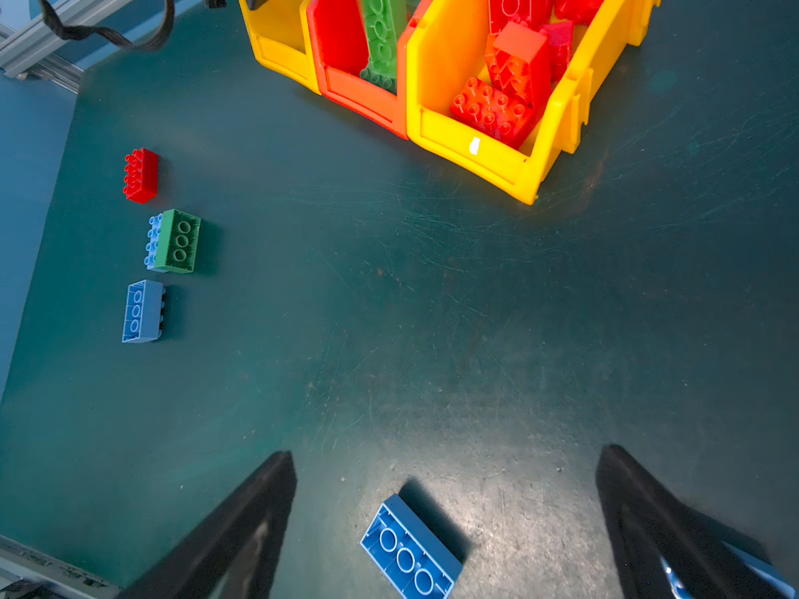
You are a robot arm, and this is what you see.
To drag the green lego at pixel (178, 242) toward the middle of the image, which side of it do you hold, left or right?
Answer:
Right.
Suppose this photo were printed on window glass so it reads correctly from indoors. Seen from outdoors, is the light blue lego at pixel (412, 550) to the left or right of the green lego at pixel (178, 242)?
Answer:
Left.
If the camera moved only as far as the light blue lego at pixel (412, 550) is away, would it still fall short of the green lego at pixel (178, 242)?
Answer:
Yes.
